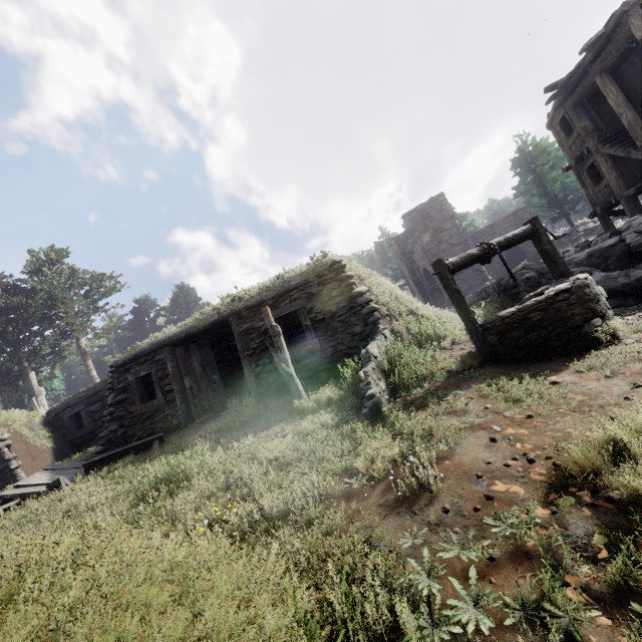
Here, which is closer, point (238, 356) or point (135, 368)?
point (135, 368)

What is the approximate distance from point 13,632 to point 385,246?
48452mm

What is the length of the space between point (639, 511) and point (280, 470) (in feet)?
11.4

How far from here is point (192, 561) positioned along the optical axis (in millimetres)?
2182

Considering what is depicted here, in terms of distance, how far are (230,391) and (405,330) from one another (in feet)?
23.8

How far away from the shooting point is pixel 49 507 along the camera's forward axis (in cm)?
627

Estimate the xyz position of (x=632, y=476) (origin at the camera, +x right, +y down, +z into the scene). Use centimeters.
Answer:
(201, 101, 207)

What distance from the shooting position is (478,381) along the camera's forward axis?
4.62m

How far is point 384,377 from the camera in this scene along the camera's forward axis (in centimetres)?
549

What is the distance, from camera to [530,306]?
4656mm

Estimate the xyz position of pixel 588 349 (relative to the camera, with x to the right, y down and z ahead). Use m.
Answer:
(3.69, 0.39, 4.43)

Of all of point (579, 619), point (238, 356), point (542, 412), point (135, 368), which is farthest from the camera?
point (238, 356)

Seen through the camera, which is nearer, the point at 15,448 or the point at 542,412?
the point at 542,412

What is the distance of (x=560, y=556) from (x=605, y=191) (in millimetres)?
20212

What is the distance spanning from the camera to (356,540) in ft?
8.35

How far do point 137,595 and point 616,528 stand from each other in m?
2.76

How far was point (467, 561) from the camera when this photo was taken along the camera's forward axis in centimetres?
201

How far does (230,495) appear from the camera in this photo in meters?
4.09

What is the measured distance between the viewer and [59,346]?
23.7 meters

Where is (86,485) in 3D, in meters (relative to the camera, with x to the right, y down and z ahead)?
(-4.99, 3.49, 6.84)

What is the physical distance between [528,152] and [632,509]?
3912 centimetres

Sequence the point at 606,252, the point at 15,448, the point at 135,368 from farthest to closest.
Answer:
the point at 15,448 > the point at 135,368 > the point at 606,252

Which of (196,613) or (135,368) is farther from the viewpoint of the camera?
(135,368)
